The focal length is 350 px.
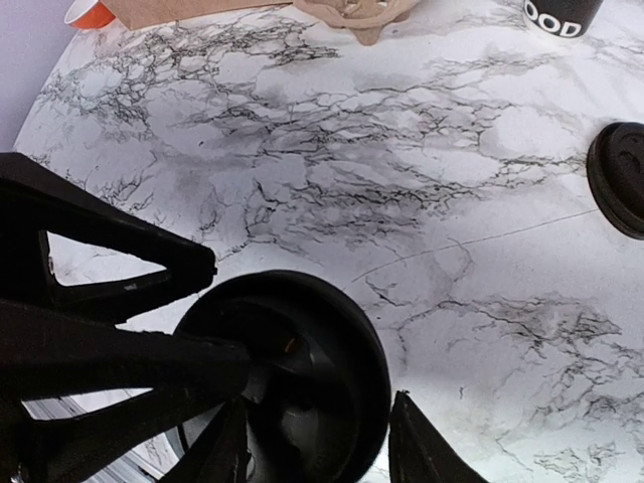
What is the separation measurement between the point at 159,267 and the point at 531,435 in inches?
11.91

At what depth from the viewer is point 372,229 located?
0.749 feet

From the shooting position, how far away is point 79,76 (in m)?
0.405

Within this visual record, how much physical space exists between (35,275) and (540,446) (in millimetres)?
273

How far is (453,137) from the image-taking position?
229 mm

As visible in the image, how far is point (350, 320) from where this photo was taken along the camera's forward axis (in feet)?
0.332

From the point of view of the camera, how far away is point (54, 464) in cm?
5.4

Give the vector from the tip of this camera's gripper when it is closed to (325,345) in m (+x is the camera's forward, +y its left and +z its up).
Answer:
(0.001, -0.002, 0.022)

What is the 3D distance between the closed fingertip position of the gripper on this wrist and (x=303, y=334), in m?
0.025

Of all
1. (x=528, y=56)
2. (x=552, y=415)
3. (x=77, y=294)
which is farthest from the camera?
(x=528, y=56)

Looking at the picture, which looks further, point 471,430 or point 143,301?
point 471,430

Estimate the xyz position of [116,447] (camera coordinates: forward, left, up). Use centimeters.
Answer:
(6.4, 4.7, -5.0)

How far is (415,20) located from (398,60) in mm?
56

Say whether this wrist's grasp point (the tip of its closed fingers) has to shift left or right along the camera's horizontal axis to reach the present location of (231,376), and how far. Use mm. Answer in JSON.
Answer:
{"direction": "left", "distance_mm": 20}

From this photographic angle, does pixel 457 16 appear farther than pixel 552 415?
Yes

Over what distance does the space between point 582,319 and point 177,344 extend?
0.759 feet

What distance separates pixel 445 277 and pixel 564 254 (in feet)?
0.281

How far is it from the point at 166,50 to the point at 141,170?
0.165m

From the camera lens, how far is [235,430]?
0.080 metres

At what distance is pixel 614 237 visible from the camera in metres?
0.179

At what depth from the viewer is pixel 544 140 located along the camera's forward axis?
0.686ft

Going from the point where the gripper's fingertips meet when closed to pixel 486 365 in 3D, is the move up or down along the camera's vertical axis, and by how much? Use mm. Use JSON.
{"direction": "down", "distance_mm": 27}

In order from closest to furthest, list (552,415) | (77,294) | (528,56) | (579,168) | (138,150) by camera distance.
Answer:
(77,294) → (552,415) → (579,168) → (528,56) → (138,150)

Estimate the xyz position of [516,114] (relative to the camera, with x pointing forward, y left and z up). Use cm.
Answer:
(22.0, -15.3, 9.4)

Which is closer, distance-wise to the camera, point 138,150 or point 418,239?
point 418,239

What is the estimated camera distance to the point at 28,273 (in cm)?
8.2

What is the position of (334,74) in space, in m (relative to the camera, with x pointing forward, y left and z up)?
(0.270, -0.018, 0.137)
